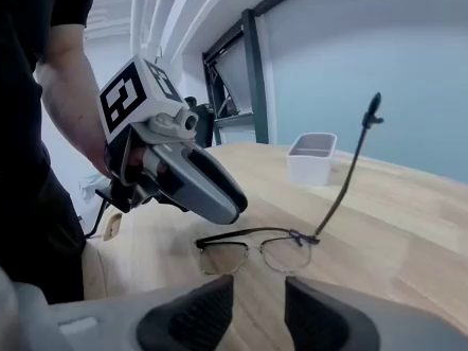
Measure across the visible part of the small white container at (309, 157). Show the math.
Real span ≈ 8.9 cm
Edges: (287, 159), (331, 159)
Span in pixels = 331 - 287 = 44 px
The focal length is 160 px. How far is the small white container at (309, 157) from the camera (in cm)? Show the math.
Depth = focal length · real span / span in pixels = 160 · 8.9 / 44 = 32.4 cm
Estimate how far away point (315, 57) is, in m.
0.77
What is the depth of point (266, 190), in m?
0.33
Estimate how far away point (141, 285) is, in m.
0.15
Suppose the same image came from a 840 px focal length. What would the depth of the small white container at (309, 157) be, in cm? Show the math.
Depth = focal length · real span / span in pixels = 840 · 8.9 / 44 = 169.9 cm
